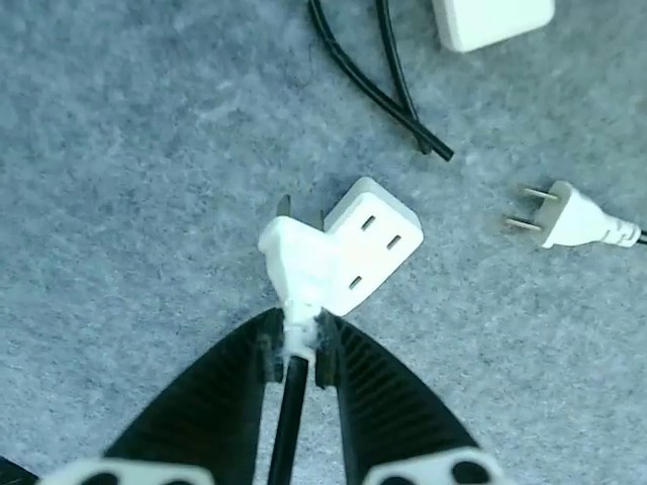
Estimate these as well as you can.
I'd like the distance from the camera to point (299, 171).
168 mm

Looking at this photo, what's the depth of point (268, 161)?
167 mm

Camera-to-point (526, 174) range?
167 mm

